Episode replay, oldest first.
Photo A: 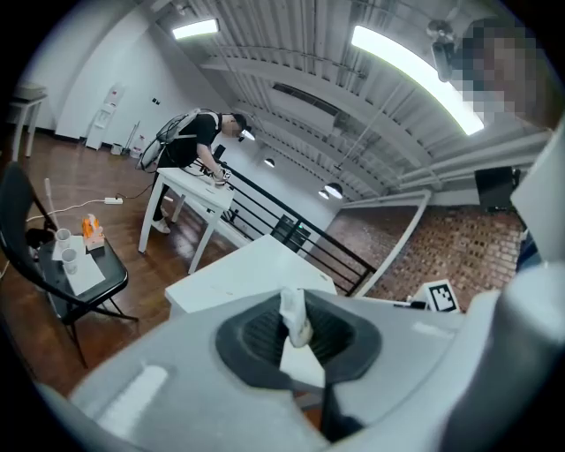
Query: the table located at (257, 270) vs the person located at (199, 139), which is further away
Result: The person.
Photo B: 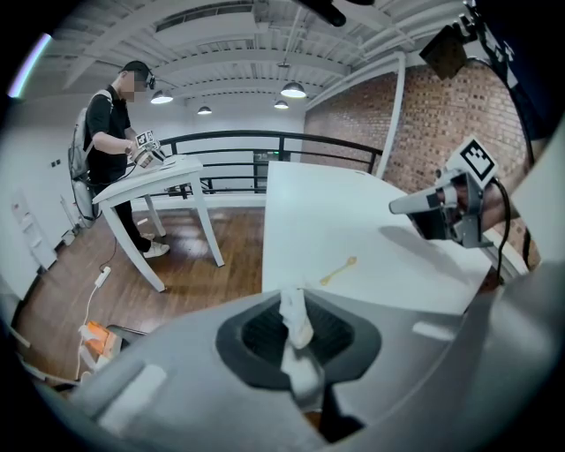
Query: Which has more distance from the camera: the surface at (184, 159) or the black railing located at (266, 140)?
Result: The black railing located at (266, 140).
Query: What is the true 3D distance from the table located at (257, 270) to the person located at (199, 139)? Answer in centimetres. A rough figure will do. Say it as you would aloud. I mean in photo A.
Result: One hundred eighteen centimetres.
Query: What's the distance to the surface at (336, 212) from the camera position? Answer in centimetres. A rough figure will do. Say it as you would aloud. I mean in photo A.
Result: Four hundred seventy-one centimetres.
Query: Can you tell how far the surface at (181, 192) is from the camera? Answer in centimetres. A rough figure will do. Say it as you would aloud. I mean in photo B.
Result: One hundred fifty-two centimetres.
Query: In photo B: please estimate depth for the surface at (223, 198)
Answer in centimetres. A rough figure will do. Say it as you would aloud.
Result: One hundred sixty-eight centimetres.
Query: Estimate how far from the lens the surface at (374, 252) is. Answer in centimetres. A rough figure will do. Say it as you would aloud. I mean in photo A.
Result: Two hundred twenty-seven centimetres.
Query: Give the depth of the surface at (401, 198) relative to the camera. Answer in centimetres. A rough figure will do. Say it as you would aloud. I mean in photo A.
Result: Two hundred twenty-three centimetres.
